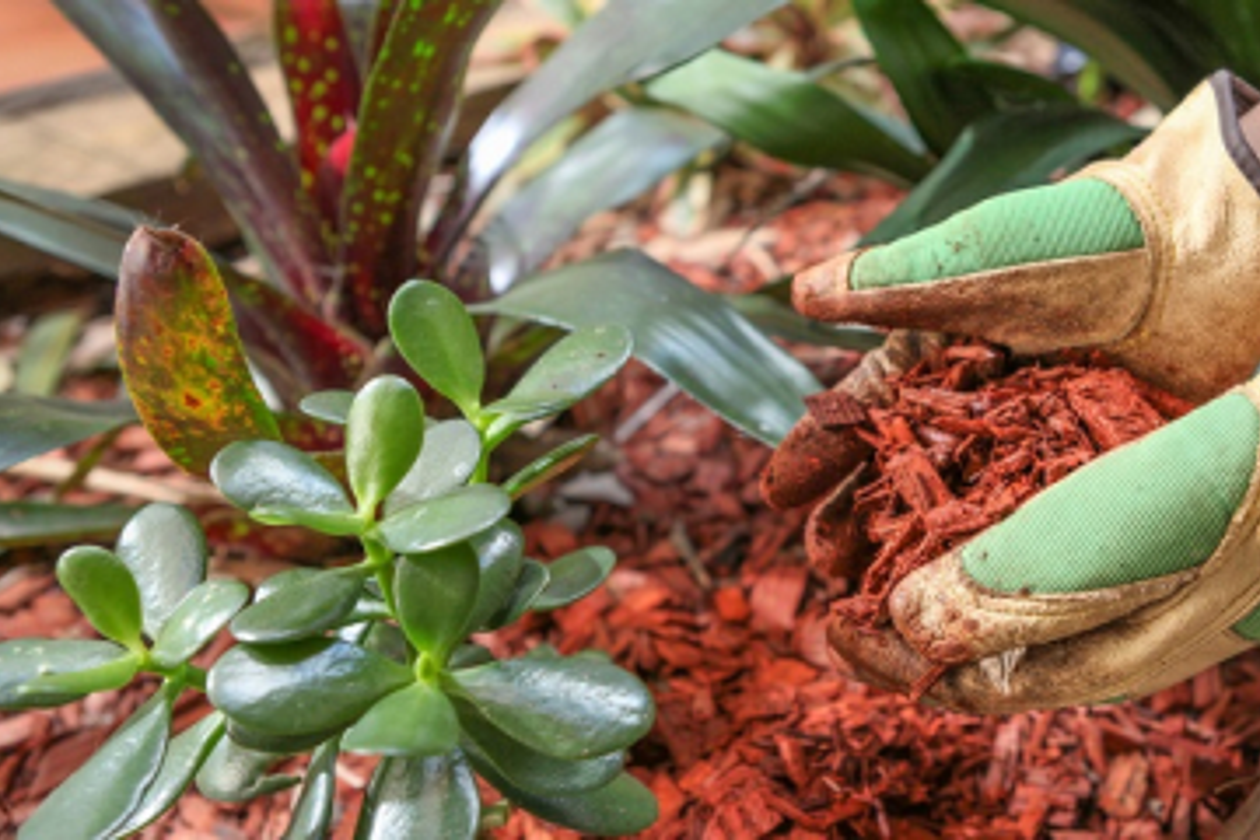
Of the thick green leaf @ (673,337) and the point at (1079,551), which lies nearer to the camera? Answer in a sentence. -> The point at (1079,551) is nearer.
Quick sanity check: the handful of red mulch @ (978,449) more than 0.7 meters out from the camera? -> no
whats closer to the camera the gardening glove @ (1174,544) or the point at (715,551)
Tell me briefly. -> The gardening glove @ (1174,544), by the look of it.
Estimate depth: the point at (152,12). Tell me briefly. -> Around 0.635 meters.
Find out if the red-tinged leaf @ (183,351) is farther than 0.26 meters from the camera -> yes
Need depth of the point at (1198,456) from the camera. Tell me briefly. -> 0.481 meters.
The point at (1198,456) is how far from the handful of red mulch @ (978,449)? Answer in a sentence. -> It's about 0.080 meters.
